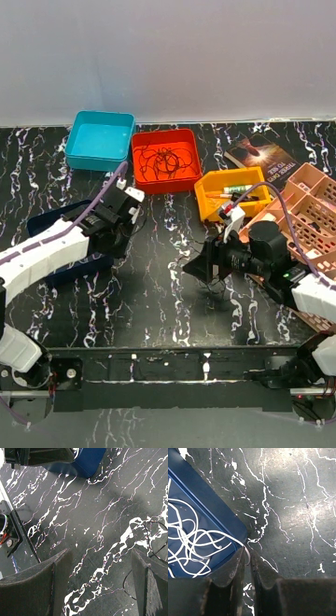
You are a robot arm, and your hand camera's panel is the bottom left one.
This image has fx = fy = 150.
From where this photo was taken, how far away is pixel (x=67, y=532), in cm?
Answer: 32.5 centimeters
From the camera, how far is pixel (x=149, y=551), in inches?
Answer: 8.3 inches
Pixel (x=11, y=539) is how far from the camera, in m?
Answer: 0.449 meters
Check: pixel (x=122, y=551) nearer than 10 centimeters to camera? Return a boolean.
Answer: false
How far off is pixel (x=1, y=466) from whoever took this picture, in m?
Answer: 0.625 meters
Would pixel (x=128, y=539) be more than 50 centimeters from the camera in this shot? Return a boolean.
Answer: false
